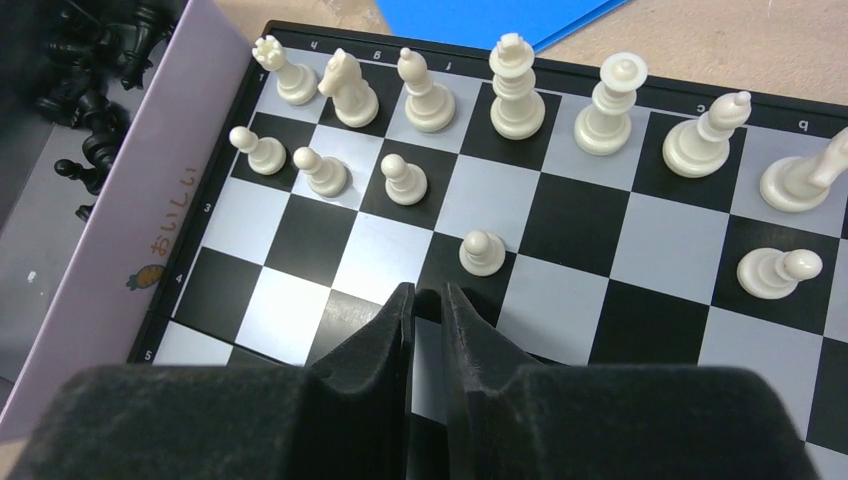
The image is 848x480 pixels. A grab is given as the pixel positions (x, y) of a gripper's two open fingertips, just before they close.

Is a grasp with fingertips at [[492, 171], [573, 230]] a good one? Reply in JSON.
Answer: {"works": false, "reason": "misses"}

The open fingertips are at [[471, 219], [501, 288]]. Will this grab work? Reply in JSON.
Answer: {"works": true}

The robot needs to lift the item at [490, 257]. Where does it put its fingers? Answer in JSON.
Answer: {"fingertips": [[437, 275], [531, 230]]}

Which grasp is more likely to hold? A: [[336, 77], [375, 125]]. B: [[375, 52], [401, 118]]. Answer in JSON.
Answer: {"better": "A", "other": "blocked"}

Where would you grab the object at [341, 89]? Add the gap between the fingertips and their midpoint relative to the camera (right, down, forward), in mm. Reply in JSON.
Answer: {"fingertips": [[334, 130], [382, 72]], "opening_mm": 30, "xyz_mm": [-29, -58, 171]}

